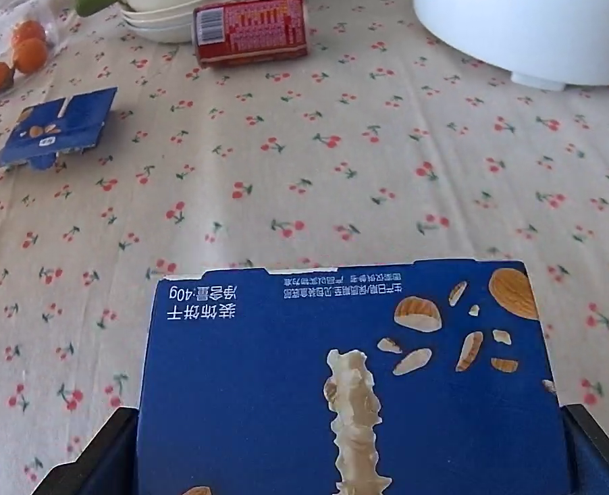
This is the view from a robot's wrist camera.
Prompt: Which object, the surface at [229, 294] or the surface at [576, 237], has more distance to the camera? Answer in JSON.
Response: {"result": "surface at [576, 237]"}

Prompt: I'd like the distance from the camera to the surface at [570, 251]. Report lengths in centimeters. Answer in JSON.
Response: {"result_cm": 24.3}

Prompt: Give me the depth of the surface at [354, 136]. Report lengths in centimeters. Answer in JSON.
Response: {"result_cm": 31.4}

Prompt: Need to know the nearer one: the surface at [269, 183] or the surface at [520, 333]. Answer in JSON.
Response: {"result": "surface at [520, 333]"}

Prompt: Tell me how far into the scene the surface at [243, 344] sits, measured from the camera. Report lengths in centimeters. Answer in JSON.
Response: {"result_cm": 8.7}

